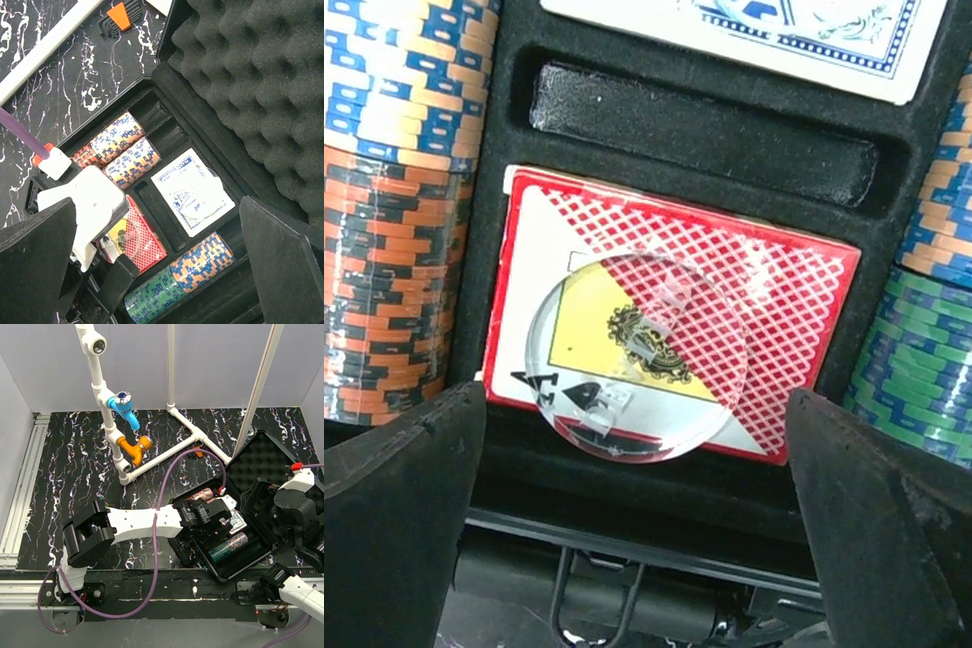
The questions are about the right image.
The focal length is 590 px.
width of the red card deck at [782, 310] in scene: 9cm
